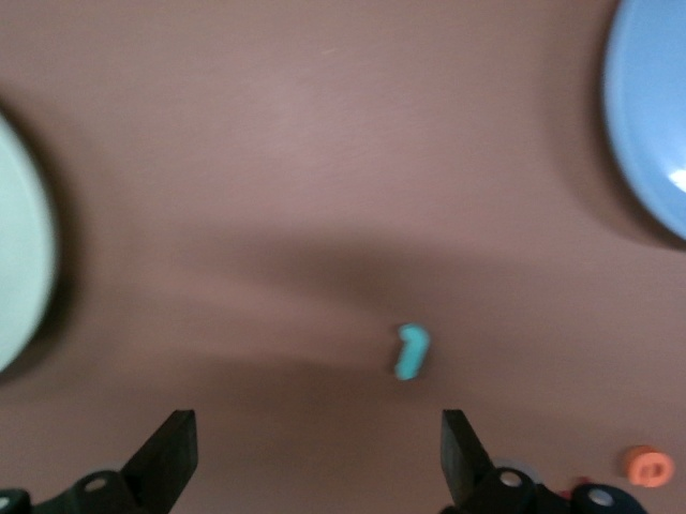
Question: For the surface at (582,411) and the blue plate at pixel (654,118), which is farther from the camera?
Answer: The farther one is the surface at (582,411).

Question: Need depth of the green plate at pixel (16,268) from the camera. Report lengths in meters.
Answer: It's 0.228 meters away.

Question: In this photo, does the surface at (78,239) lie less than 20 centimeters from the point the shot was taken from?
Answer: no

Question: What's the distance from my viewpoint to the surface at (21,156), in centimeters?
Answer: About 21.9 centimeters from the camera.

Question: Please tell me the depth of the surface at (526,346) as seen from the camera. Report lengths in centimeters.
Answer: The camera is 25.5 centimeters from the surface at (526,346).

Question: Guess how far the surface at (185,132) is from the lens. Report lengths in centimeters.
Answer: It's 23.1 centimeters away.

